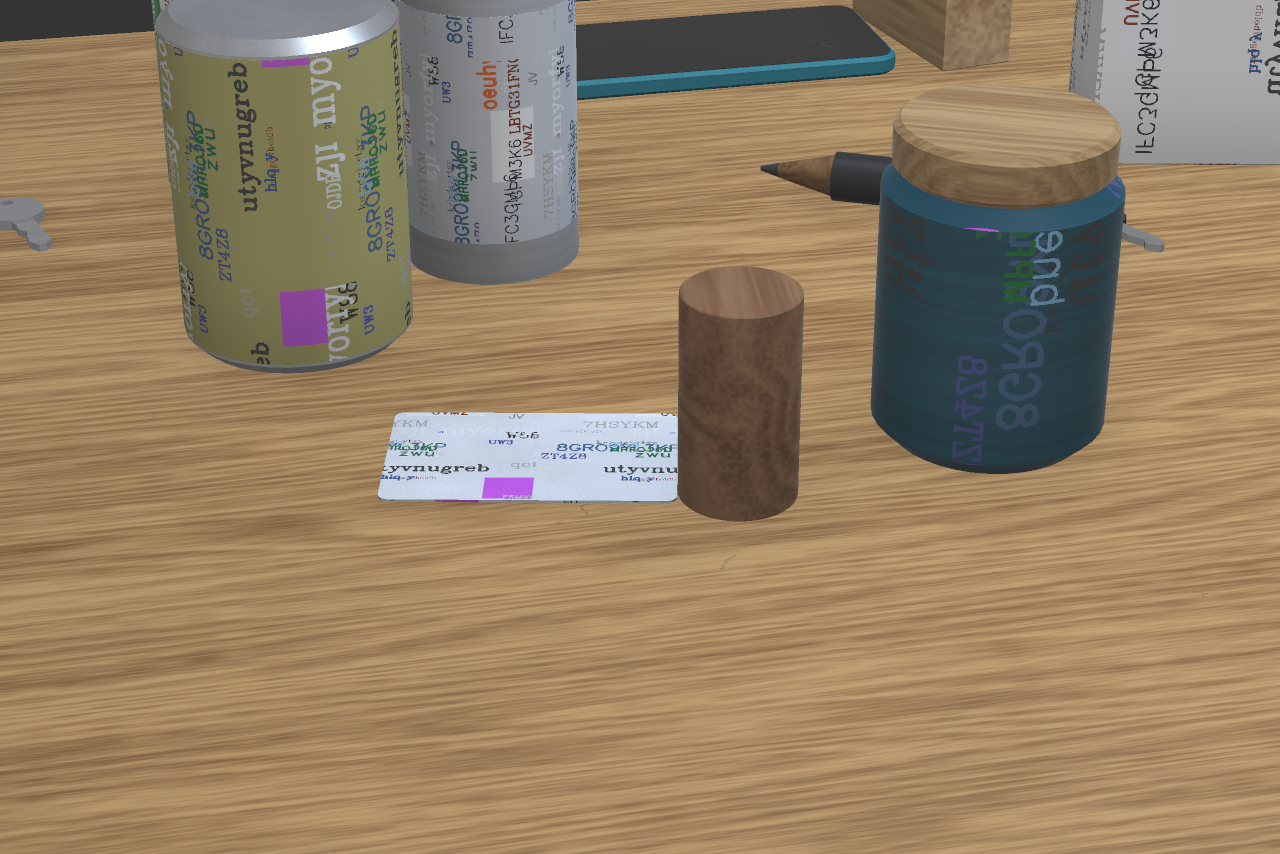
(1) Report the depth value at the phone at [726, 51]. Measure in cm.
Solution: 103.3 centimeters
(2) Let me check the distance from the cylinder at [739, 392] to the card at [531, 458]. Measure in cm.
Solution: 8.0 centimeters
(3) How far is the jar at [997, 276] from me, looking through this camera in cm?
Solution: 69.5 centimeters
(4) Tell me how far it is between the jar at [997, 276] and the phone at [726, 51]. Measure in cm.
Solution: 36.2 centimeters
